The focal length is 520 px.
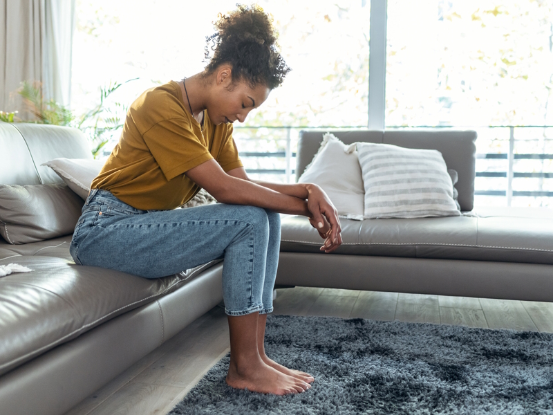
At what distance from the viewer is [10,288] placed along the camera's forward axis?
3.79 feet

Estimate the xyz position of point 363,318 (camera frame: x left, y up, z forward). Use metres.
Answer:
(-0.37, -0.48, 2.25)

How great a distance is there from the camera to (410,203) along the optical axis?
2.42m

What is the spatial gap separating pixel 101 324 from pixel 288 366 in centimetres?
61

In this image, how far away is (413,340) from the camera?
1903 millimetres

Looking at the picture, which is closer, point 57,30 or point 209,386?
point 209,386

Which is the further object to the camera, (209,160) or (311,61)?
(311,61)

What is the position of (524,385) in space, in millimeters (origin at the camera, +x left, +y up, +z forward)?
(-708, -509, 1510)

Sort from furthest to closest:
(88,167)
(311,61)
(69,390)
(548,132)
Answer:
(311,61) > (548,132) > (88,167) > (69,390)

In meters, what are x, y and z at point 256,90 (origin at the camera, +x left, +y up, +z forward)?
(0.06, 0.32, 1.45)

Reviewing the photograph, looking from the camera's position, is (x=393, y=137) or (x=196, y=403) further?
(x=393, y=137)

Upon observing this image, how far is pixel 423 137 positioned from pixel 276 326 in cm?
141

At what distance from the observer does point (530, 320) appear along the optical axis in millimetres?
2255

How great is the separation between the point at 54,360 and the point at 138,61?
421 cm

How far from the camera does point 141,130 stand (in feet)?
4.57

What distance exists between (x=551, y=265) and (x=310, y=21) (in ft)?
10.7

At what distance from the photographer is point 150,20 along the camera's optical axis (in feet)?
15.7

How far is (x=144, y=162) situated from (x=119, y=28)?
3.91 metres

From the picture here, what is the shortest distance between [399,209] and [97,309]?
5.04 ft

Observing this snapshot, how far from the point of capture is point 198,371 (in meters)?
1.66

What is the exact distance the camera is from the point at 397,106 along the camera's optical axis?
4.19 metres

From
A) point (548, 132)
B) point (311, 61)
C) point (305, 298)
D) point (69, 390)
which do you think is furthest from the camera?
point (311, 61)

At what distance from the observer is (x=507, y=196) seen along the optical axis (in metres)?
3.95
